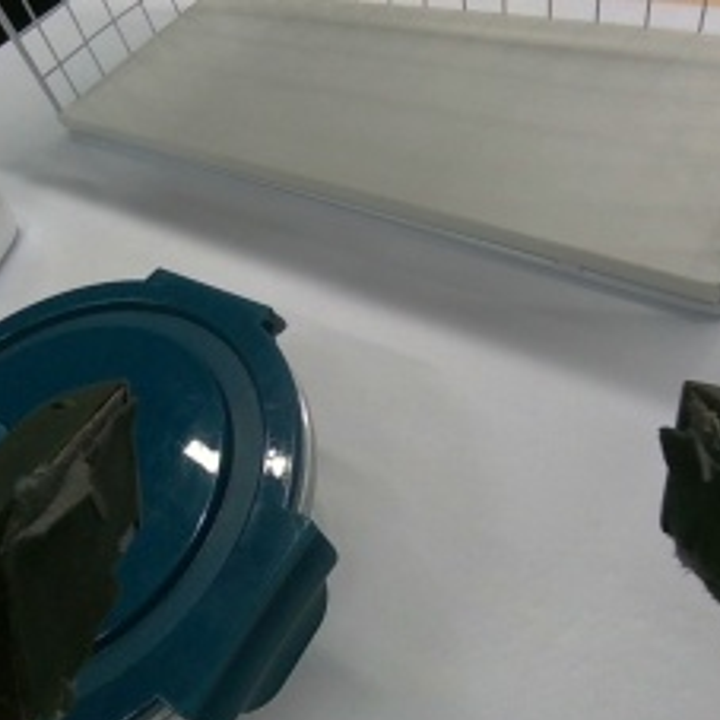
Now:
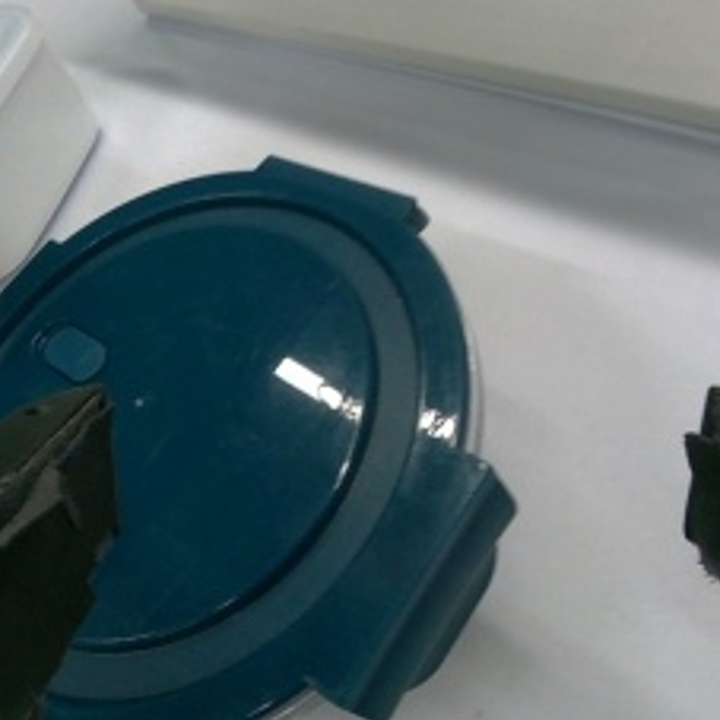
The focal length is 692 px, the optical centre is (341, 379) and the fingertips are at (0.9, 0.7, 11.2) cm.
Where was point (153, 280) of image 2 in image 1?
[52, 372]
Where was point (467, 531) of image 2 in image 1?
[292, 575]
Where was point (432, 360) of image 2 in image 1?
[274, 438]
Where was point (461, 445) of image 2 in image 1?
[292, 506]
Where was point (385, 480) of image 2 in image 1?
[231, 532]
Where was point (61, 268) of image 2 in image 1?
out of view
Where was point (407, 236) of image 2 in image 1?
[263, 339]
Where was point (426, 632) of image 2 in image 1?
[260, 659]
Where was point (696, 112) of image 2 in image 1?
[514, 238]
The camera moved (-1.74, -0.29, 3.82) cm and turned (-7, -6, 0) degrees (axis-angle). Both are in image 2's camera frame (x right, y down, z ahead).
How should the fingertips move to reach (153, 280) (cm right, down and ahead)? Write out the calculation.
In image 1: (52, 372)
Lens distortion: small, but the parallax is too slight for a reliable depth
Depth: about 17.9 cm
Right of the camera = (x - centre x) * depth / focal length = (153 - 341) * 17.9 / 692 = -4.9 cm
Down from the camera = (y - centre y) * depth / focal length = (280 - 379) * 17.9 / 692 = -2.6 cm
From the fingertips = (right, down, depth) - fingertips = (-4.9, -2.6, 17.9) - (0.9, 0.7, 11.2) = (-5.8, -3.3, 6.7) cm
Between the fingers? no
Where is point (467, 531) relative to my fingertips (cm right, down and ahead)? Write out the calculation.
In image 1: (292, 575)
Lens distortion: small
Corrected for the turn = (292, 575) rotated by (7, 6, 0) degrees = (365, 486)
Parallax in x = 365 - 467 = -102 px
Pixels from centre = 365 - 341 = 24 px
Depth = (focal length * move right - pixels from centre * move ahead) / parallax = (692 * (-1.74) - 24 * 3.82) / (-102) = (-1204.08 - 91.68) / (-102) = -1295.76 / (-102) = 12.7 cm
Right of the camera = (x - centre x) * depth / focal length = (467 - 341) * 12.7 / 692 = 2.3 cm
Down from the camera = (y - centre y) * depth / focal length = (531 - 379) * 12.7 / 692 = 2.8 cm
From the fingertips = (right, down, depth) - fingertips = (2.3, 2.8, 12.7) - (0.9, 0.7, 11.2) = (1.4, 2.1, 1.5) cm
Between the fingers? no
